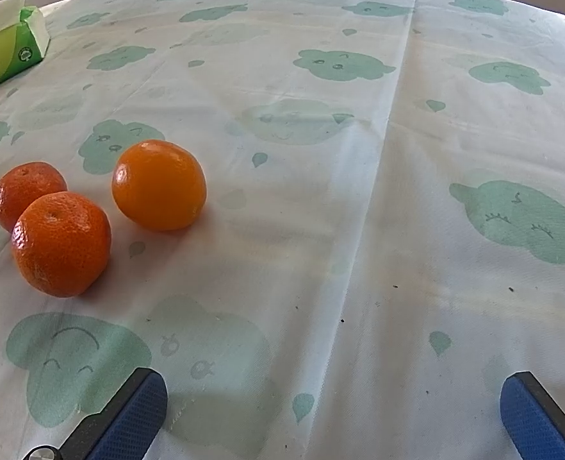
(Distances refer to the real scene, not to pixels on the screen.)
What's the straight distance from point (308,151) over to point (128,124)? -> 11.3 cm
What's the distance from my viewpoint to point (476,451)? -> 9.1 cm
How far is point (474,101) from me, looking through this camera? -> 20.6 cm
